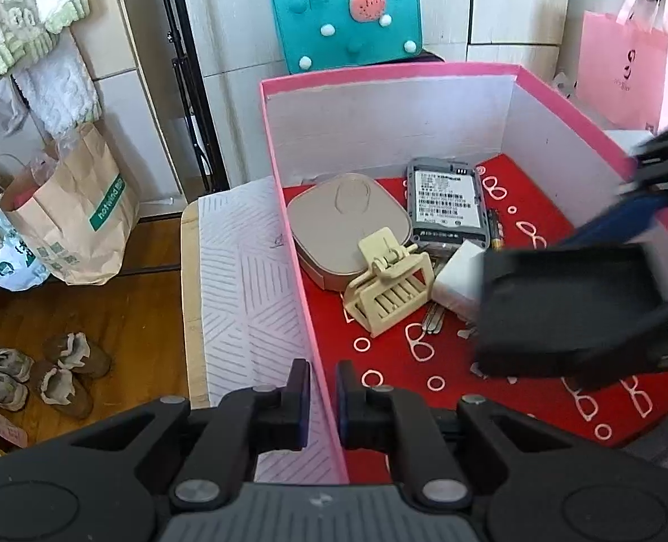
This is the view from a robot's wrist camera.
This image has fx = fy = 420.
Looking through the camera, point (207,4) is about 78.1 centimetres away.
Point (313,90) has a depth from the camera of 27.3 centimetres.
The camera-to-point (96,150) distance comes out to 91.0 centimetres.
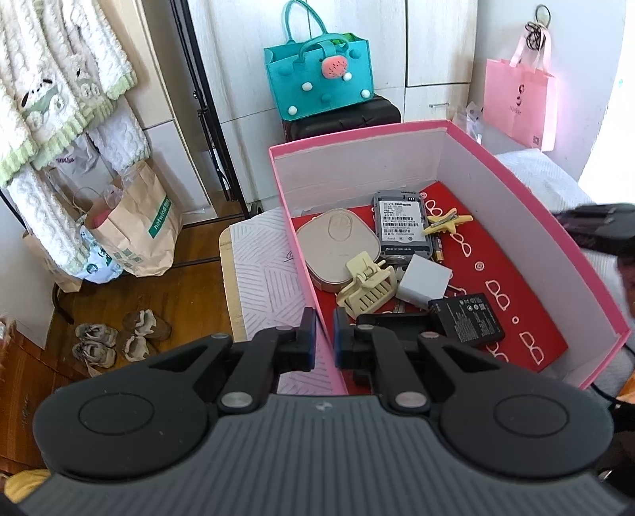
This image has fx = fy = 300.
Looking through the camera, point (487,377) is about 6.1 centimetres away.
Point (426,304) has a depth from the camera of 24.1 centimetres.
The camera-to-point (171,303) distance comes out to 109.1 centimetres.
